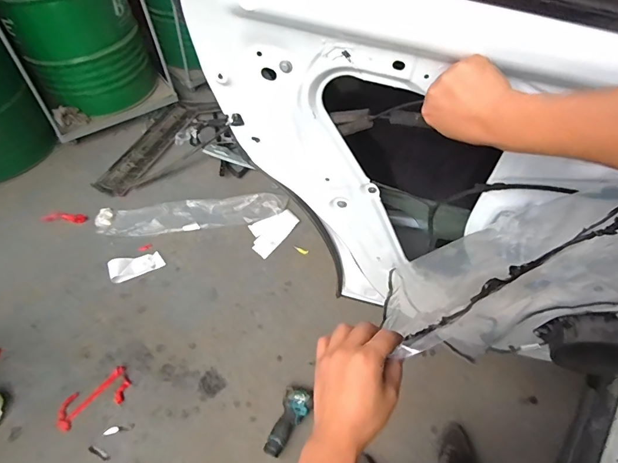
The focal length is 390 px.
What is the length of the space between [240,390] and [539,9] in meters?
1.258

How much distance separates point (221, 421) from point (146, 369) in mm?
316

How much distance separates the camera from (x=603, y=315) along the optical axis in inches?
29.00

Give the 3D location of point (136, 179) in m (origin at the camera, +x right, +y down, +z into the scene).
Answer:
(-0.824, -0.248, 1.884)

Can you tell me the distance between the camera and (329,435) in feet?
1.153

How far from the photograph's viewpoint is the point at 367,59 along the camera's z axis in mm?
475

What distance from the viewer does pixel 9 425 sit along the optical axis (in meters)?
1.206

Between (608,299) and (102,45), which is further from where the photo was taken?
(102,45)

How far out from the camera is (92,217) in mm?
1749

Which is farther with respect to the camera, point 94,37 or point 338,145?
point 94,37

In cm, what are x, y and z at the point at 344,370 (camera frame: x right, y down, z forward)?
(3.3, 13.1, 37.0)

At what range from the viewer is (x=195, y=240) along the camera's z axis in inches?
65.58

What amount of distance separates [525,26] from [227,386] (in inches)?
49.88

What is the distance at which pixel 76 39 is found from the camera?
1.778 m

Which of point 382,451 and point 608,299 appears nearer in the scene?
point 608,299

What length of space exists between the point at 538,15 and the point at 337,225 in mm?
448

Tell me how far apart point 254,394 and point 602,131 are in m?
1.200

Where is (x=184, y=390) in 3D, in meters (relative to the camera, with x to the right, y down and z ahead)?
(-0.403, 0.516, 1.281)

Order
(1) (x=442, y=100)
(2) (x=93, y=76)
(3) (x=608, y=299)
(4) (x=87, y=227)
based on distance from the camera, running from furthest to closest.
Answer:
(2) (x=93, y=76) > (4) (x=87, y=227) > (3) (x=608, y=299) > (1) (x=442, y=100)

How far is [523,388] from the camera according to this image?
1.315 m

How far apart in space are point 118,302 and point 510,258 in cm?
137.0

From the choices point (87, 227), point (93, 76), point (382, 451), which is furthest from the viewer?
point (93, 76)

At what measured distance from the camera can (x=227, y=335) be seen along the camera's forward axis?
1428 mm
